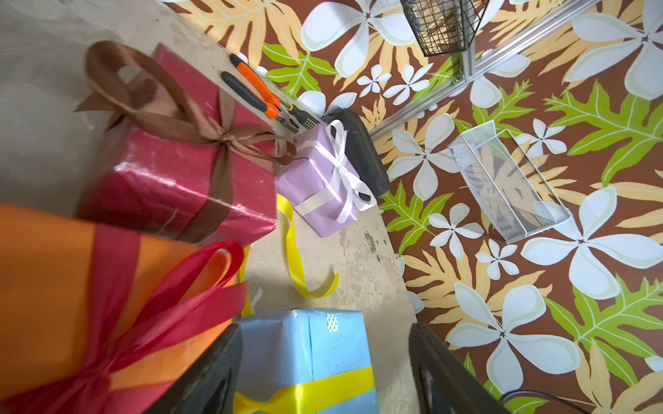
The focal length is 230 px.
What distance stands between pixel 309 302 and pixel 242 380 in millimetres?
144

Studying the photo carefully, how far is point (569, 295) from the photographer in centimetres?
54.2

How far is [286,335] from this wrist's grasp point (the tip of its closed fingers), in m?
0.116

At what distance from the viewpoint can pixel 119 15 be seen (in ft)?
0.864

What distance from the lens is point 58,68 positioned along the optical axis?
0.197 metres

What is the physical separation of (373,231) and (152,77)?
560 mm

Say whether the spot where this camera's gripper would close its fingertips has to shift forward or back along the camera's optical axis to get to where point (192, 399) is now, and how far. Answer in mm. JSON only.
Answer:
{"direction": "back", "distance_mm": 34}

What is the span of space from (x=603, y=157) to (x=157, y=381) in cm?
85.2

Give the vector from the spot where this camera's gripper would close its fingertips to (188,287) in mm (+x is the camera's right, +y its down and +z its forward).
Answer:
(-82, -6, 39)

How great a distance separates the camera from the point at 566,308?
54.4cm

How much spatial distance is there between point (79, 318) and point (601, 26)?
1.008 m

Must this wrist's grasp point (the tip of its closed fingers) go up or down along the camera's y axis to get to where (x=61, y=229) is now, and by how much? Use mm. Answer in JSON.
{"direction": "up", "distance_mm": 40}

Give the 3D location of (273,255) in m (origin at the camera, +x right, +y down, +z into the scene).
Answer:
(-0.077, 0.064, 0.315)

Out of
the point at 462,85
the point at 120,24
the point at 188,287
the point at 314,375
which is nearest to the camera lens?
the point at 188,287

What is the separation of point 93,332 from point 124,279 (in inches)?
0.90

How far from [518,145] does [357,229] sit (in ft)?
1.623

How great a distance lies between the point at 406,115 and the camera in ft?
2.603

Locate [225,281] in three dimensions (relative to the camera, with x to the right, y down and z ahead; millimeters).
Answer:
(-67, 46, 149)

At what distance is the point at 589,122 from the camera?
555 millimetres

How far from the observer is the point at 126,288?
115 millimetres

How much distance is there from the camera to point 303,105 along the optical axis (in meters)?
0.628

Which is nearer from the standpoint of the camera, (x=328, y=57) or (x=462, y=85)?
(x=328, y=57)

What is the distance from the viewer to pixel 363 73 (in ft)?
1.966

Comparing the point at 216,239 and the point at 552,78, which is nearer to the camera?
the point at 216,239

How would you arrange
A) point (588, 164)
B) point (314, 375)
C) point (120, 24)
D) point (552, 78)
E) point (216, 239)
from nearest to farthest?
point (314, 375) < point (216, 239) < point (120, 24) < point (588, 164) < point (552, 78)

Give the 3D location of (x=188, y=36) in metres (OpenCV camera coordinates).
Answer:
(-0.208, -0.233, 0.341)

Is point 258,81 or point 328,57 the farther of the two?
point 328,57
